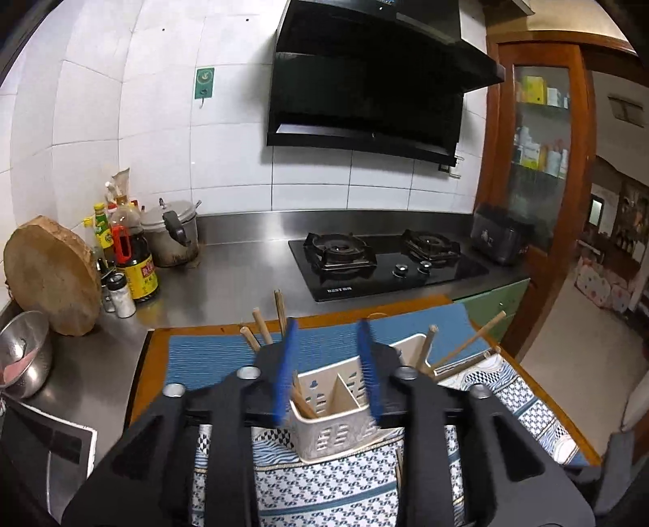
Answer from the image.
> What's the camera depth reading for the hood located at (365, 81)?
76.9 centimetres
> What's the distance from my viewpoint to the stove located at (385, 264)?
88.7 centimetres
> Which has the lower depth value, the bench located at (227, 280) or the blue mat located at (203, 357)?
the blue mat
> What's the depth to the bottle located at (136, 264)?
50.9 centimetres
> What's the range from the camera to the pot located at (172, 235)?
62.1 centimetres
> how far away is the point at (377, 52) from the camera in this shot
66.3 centimetres
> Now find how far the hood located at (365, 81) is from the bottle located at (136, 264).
98.1 centimetres
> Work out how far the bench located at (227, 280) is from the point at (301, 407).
57.0 centimetres
